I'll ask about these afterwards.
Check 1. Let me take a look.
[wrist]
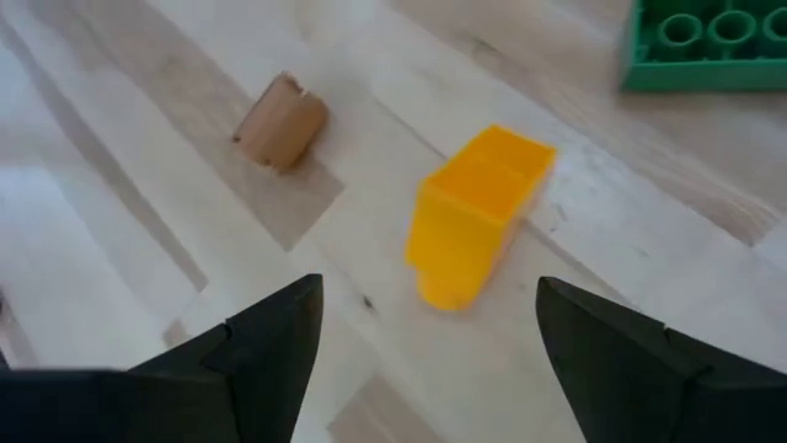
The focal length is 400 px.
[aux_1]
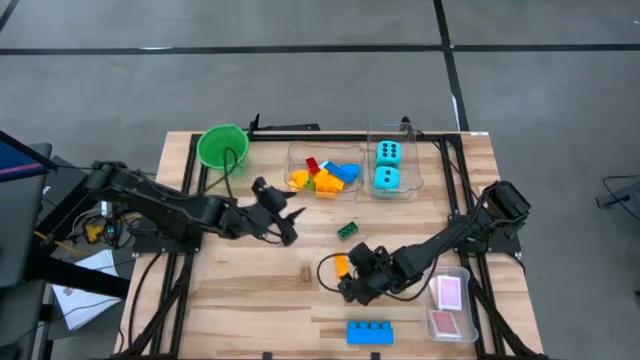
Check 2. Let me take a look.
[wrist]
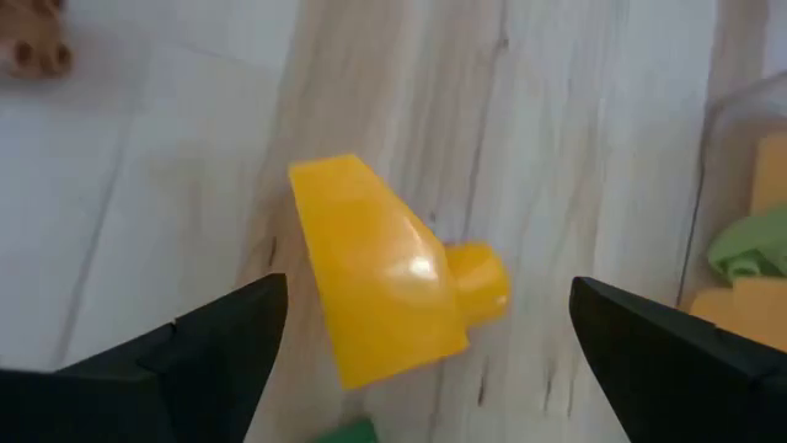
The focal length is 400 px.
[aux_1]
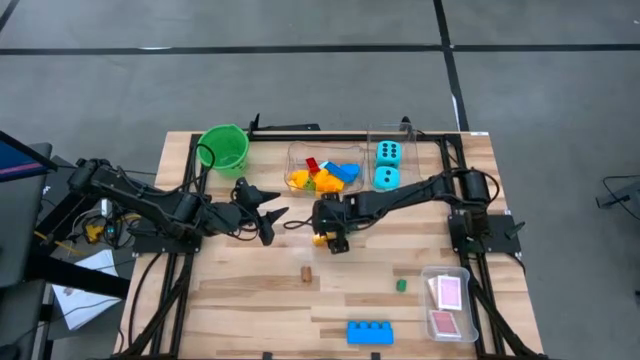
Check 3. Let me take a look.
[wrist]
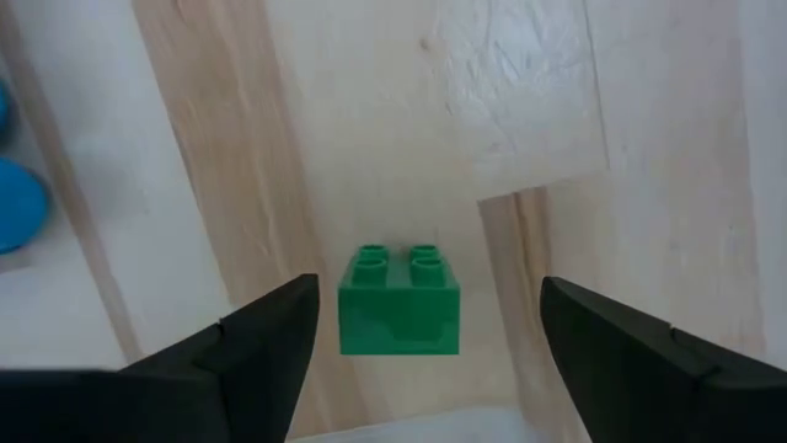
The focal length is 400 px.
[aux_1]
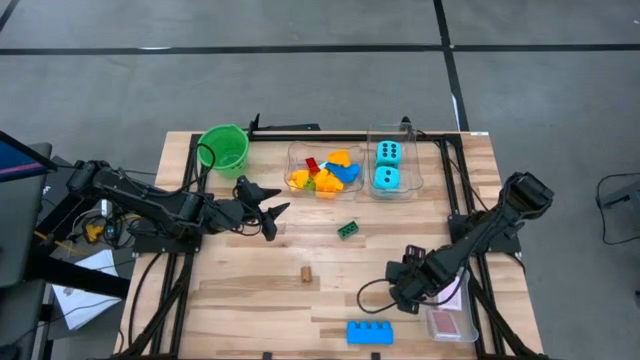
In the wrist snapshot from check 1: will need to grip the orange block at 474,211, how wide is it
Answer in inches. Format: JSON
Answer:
{"estimate_in": 1.4}
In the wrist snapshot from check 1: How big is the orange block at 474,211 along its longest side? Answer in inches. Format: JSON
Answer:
{"estimate_in": 3.1}
